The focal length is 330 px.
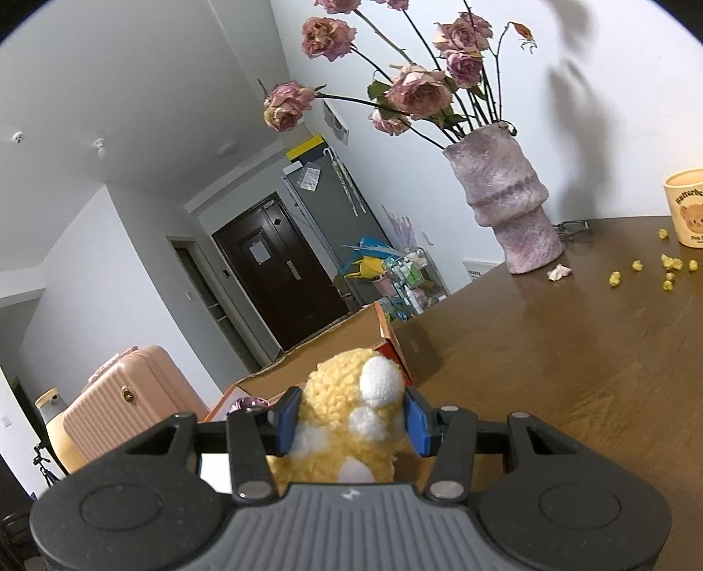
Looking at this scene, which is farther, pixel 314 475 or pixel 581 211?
pixel 581 211

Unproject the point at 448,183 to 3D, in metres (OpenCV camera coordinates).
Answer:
(0.368, -0.512, 1.141)

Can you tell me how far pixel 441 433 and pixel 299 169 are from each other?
10.353ft

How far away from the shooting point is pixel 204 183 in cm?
399.3

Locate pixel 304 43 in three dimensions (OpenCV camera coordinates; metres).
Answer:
(-0.066, -0.373, 0.326)

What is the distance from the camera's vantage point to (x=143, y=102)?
1.69 meters

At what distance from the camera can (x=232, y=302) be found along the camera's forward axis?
13.152 feet

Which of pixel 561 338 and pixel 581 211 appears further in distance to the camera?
pixel 581 211

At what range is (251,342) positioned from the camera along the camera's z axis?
4055 mm

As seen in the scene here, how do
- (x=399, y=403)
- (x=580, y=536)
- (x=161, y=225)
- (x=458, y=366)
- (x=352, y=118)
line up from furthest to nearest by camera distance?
(x=161, y=225), (x=352, y=118), (x=458, y=366), (x=399, y=403), (x=580, y=536)

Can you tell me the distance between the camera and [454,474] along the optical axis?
0.204 feet

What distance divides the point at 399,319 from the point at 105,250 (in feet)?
9.13

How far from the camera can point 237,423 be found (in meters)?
0.09

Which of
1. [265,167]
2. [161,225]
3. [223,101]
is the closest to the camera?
[223,101]

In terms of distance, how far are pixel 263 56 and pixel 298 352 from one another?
2.57 metres

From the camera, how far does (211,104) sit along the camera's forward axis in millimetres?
2334

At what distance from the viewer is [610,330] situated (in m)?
0.24

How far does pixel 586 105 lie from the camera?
0.36m

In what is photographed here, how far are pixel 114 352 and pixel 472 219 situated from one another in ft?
10.43

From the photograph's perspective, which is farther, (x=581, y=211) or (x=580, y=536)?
(x=581, y=211)

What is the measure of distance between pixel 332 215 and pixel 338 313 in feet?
7.27

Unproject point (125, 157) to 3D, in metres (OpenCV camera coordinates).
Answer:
(-2.064, -1.445, 2.169)

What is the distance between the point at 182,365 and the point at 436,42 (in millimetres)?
2968
